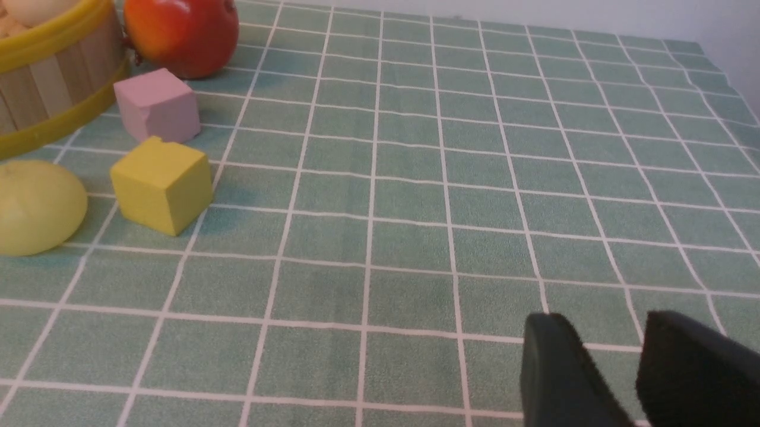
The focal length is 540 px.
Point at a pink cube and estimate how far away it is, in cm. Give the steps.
Position in the image: (157, 101)
Edge pixels: (122, 118), (196, 99)
Apparent size = sqrt((196 - 122)^2 + (118 - 99)^2) = 76 px
True size ≈ 4.9 cm
Depth = focal length * true size / apparent size = 540 * 4.9 / 76 = 34.8 cm
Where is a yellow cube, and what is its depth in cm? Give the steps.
Position in the image: (162, 174)
Edge pixels: (145, 225), (177, 143)
Apparent size = sqrt((177 - 145)^2 + (225 - 143)^2) = 88 px
True size ≈ 4.8 cm
Depth = focal length * true size / apparent size = 540 * 4.8 / 88 = 29.5 cm
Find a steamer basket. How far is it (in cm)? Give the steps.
Position in the image: (64, 60)
Edge pixels: (31, 28), (79, 127)
Apparent size = sqrt((79 - 31)^2 + (127 - 28)^2) = 110 px
True size ≈ 6.8 cm
Depth = focal length * true size / apparent size = 540 * 6.8 / 110 = 33.4 cm
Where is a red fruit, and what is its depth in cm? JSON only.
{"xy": [183, 31], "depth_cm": 36.7}
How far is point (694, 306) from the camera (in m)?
0.297
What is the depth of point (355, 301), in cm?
27.6
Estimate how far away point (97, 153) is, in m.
0.341
